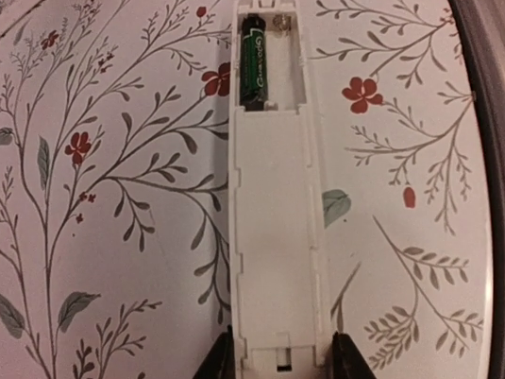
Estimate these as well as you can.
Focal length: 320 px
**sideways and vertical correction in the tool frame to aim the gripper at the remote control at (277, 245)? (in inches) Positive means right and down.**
(-0.1, -1.2)

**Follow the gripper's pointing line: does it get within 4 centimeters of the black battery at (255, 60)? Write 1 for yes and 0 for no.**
0

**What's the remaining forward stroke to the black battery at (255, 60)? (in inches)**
2.3

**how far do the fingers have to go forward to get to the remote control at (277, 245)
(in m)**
0.014

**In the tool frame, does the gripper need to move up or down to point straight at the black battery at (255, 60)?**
up

